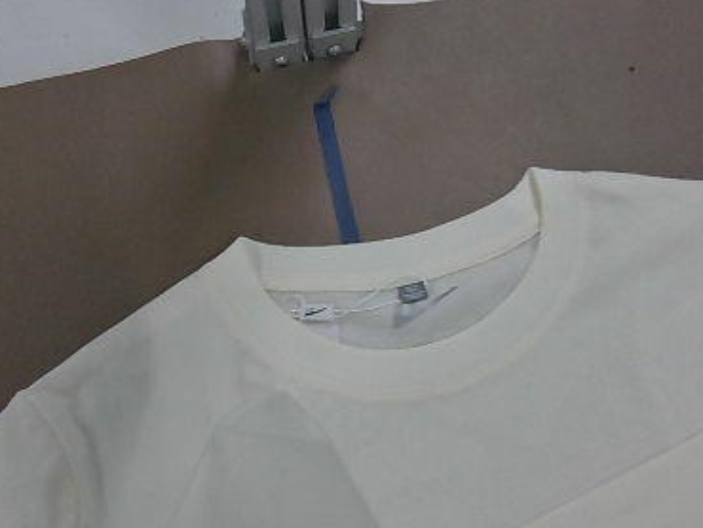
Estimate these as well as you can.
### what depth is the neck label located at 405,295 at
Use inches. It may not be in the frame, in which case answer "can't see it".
18.2 in

